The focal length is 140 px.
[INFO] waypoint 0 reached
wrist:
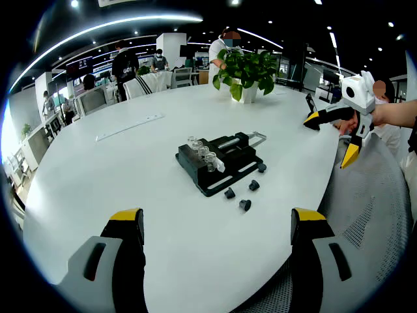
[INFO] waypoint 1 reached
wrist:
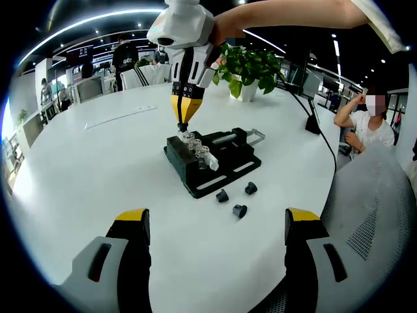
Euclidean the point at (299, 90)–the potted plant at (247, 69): 1.443 meters
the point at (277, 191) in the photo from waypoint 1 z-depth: 0.210 meters
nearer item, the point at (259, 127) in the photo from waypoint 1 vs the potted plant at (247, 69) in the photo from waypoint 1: The point at (259, 127) in the photo from waypoint 1
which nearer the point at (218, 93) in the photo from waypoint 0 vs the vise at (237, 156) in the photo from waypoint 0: The vise at (237, 156) in the photo from waypoint 0
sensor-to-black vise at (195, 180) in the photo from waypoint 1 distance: 0.207 meters
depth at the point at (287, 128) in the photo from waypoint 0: 0.454 meters
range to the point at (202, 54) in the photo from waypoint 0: 4.810 meters
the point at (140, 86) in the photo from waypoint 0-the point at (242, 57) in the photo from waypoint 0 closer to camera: The point at (242, 57) in the photo from waypoint 0
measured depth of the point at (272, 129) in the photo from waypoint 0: 0.442 meters
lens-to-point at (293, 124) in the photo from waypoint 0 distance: 0.490 meters
